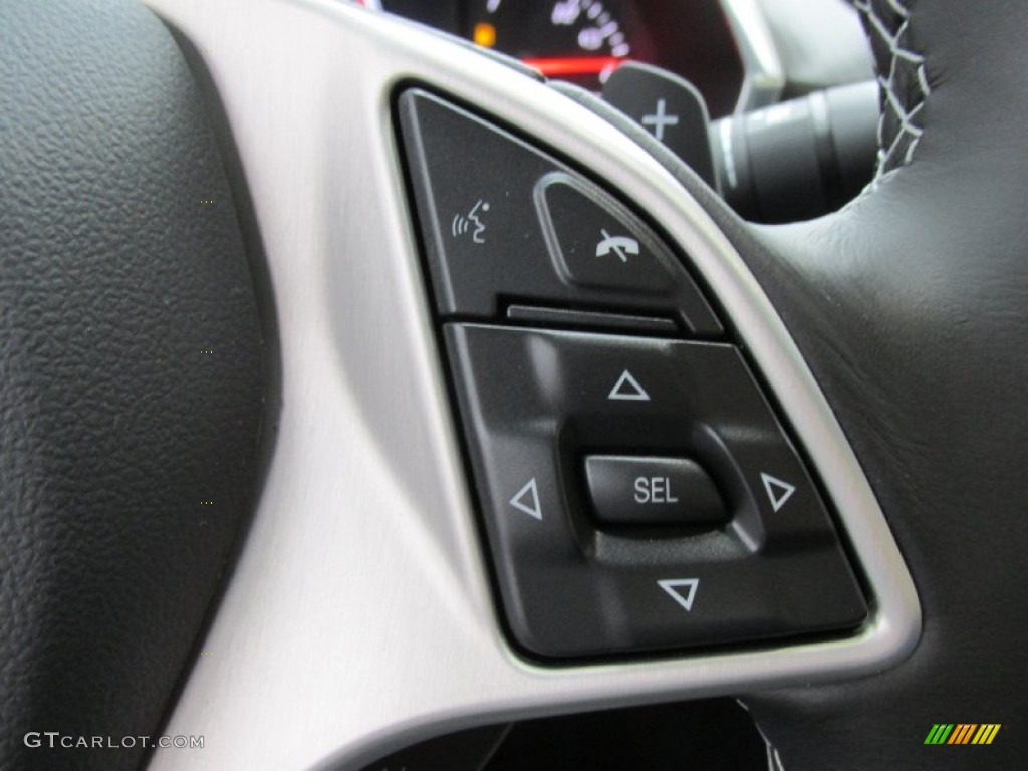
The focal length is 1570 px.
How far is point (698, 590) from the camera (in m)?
0.176
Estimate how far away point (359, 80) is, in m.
0.180
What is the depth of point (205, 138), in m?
0.180
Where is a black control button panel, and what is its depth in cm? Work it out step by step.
Pixel: (606, 414)
Edges: (414, 88), (742, 639)
Apparent size = √((742 - 414)² + (639 - 88)²) = 641 px
Real size ≈ 7.3 cm
Distance from the camera = focal length · real size / apparent size = 1570 · 7.3 / 641 = 17.9 cm
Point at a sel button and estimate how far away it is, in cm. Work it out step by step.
Pixel: (652, 491)
Edges: (586, 480), (724, 504)
Apparent size = √((724 - 586)² + (504 - 480)²) = 140 px
Real size ≈ 1.6 cm
Distance from the camera = focal length · real size / apparent size = 1570 · 1.6 / 140 = 17.9 cm
